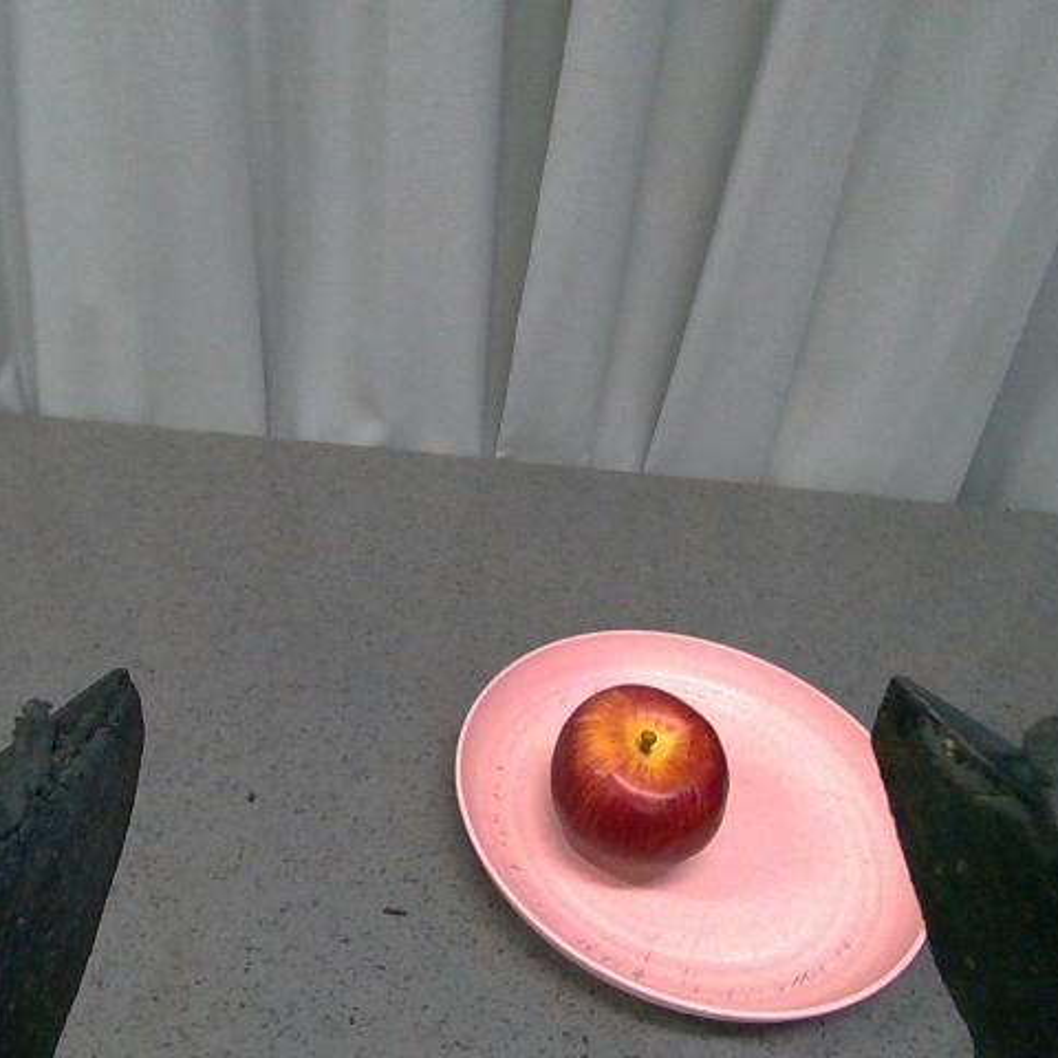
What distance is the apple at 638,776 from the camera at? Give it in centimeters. About 37.6 cm
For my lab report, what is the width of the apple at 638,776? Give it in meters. About 0.076 m
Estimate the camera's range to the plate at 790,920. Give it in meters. About 0.393 m
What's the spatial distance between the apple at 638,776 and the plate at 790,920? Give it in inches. About 4.0 in
